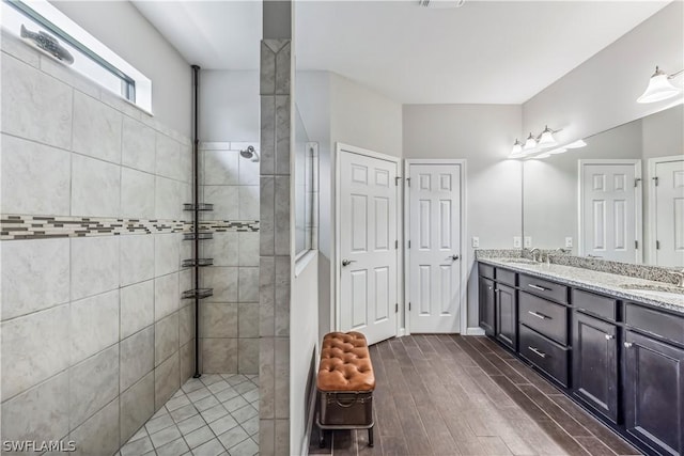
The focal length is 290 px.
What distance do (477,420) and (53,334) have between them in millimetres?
2377

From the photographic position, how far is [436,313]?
134 inches

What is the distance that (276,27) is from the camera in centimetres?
116

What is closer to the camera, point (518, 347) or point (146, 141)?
point (146, 141)

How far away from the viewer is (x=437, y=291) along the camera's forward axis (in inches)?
134

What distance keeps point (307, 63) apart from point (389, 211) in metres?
1.68

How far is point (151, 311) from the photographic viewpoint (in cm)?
195

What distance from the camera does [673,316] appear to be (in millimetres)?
1433

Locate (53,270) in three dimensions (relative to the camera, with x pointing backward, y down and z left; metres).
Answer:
(-1.29, 0.19, 1.29)

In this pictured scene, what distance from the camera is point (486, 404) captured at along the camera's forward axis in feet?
6.72

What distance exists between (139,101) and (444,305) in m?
3.46

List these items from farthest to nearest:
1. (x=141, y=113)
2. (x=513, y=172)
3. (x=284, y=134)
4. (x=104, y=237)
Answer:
1. (x=513, y=172)
2. (x=141, y=113)
3. (x=104, y=237)
4. (x=284, y=134)

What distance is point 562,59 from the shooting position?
2549 mm

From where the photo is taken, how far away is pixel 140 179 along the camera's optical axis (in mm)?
1868

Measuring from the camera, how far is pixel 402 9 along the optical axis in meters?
1.92

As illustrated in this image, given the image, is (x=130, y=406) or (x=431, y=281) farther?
(x=431, y=281)

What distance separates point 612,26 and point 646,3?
22 cm

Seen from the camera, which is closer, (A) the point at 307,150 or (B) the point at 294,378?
(B) the point at 294,378

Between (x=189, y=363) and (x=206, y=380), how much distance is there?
20 centimetres

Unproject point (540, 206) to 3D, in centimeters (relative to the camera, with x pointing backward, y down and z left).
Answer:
(-321, -24, -221)

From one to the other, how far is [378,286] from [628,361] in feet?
6.37

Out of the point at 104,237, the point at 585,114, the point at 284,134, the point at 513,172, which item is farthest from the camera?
the point at 513,172

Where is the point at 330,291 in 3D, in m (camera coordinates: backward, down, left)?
(-2.69, 0.59, 0.10)
